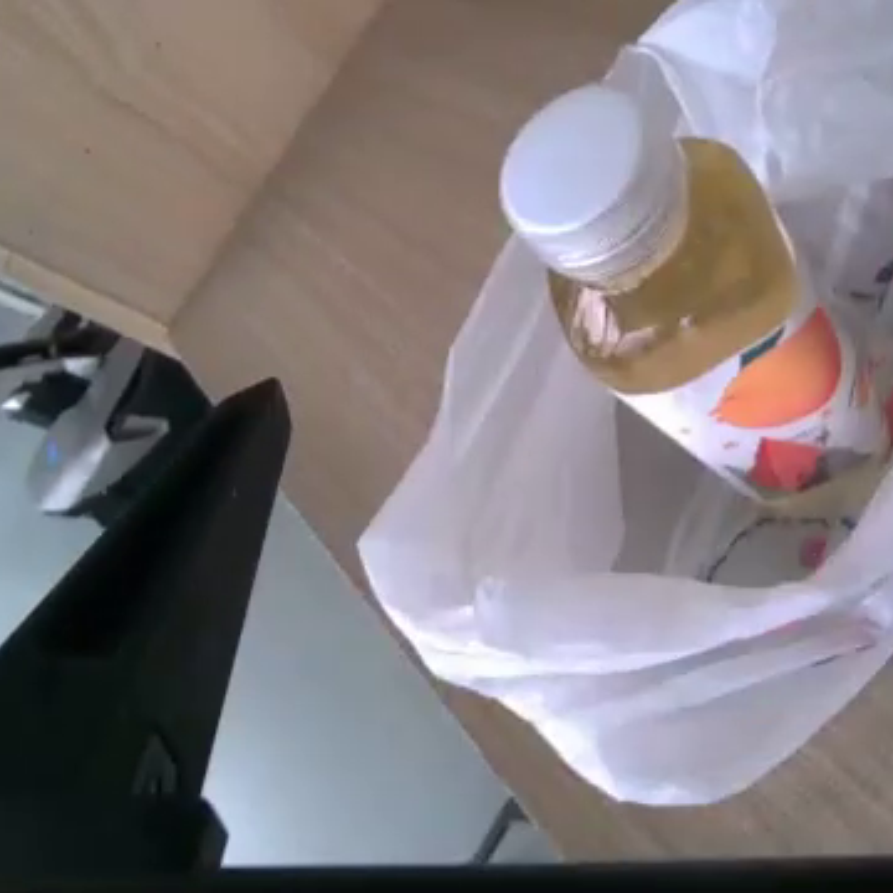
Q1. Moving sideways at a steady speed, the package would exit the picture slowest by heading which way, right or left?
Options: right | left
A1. left

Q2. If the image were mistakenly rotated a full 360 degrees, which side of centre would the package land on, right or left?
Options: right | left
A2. right

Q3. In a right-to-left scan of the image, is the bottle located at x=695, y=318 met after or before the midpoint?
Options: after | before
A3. before

